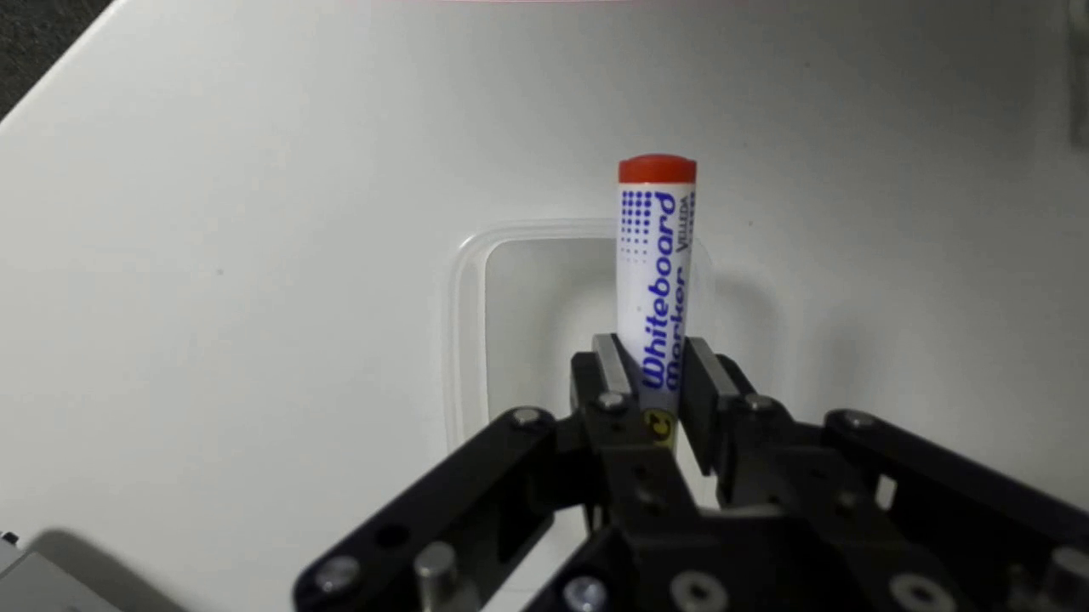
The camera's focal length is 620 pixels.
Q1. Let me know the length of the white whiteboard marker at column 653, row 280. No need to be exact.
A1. 66 millimeters.

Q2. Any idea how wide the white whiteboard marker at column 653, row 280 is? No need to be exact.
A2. 19 millimeters.

